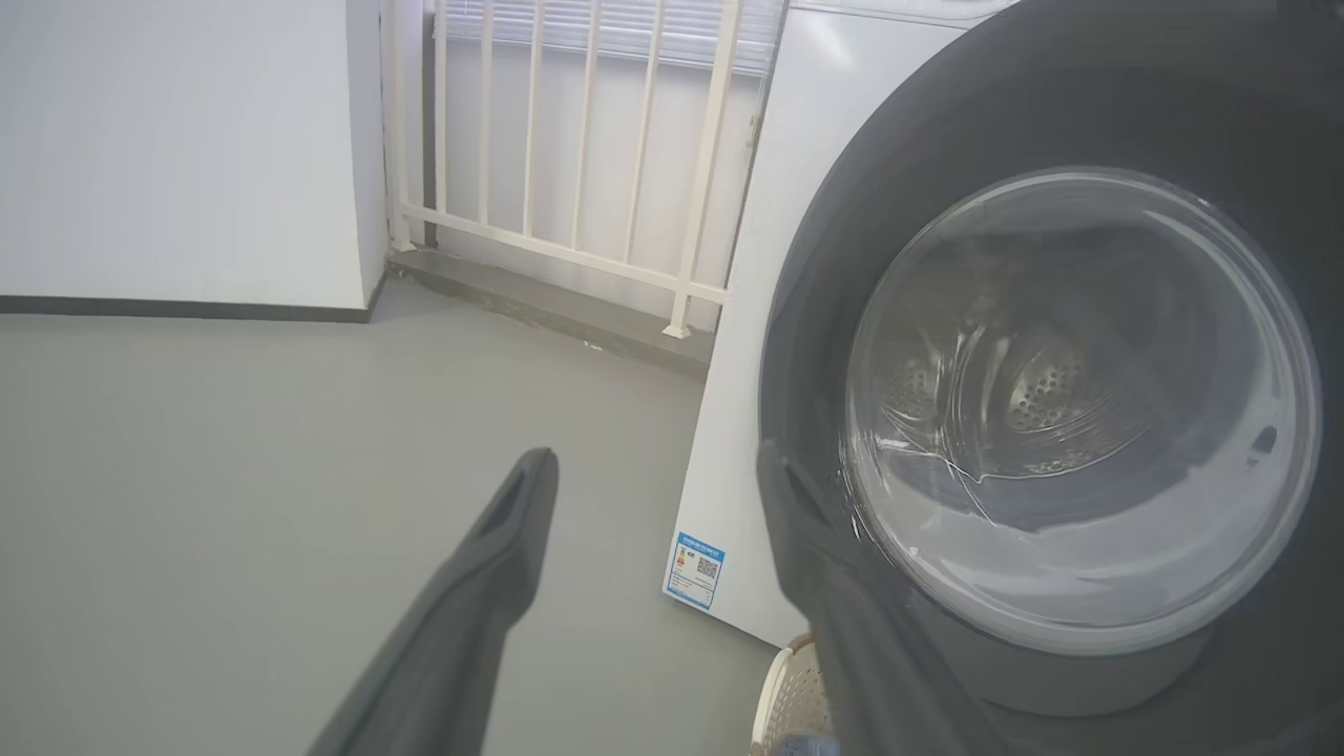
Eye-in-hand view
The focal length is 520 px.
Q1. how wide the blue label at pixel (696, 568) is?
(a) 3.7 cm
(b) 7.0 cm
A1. b

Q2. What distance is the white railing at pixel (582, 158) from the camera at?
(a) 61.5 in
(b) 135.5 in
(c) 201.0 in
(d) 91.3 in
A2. a

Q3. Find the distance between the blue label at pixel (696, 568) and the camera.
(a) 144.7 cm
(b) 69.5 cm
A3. b

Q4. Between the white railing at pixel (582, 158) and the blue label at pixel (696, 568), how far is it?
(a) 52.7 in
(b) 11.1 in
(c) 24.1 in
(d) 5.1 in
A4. a

